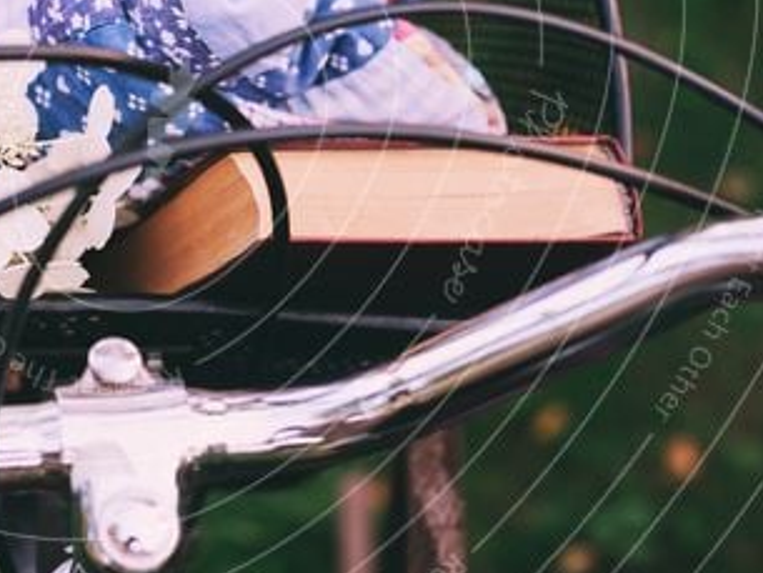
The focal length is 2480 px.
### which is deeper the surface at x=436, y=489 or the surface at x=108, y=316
surface at x=436, y=489

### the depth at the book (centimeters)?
84

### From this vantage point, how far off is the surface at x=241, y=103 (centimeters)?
89

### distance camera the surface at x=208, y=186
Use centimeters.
86

